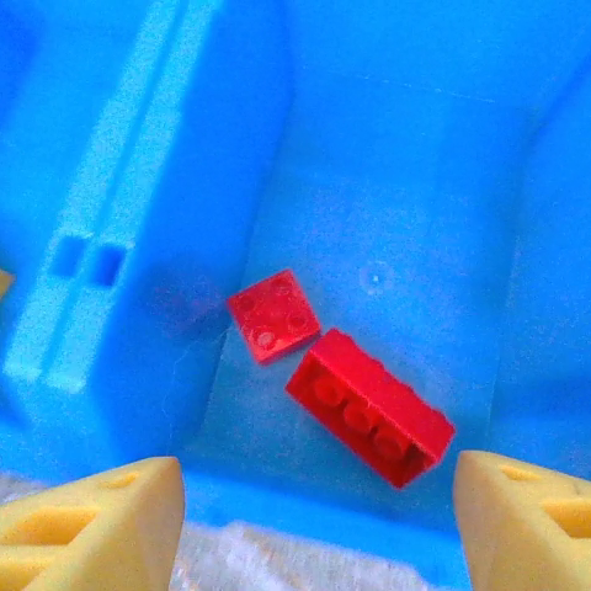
* **the red studded plastic brick at pixel (374, 413) side relative to gripper (left/right):** right
* **fingertips to the red studded plastic brick at pixel (374, 413) along approach axis:** 8.6cm
